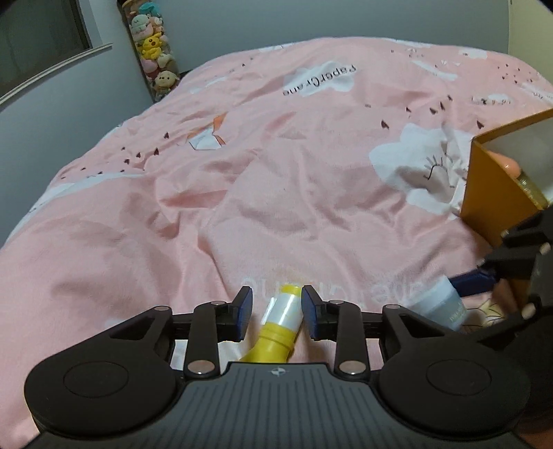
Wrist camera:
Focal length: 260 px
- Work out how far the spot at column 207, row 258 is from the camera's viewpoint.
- Somewhere near 0.228 meters.
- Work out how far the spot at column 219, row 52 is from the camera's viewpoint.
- Somewhere near 1.604 meters.
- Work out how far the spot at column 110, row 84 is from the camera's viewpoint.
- Somewhere near 1.198 meters.
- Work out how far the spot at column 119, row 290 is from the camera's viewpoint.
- Somewhere near 0.154 meters.
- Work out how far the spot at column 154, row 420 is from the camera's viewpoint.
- Somewhere near 0.039 meters.
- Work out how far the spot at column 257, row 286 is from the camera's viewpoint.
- Somewhere near 0.192 meters.
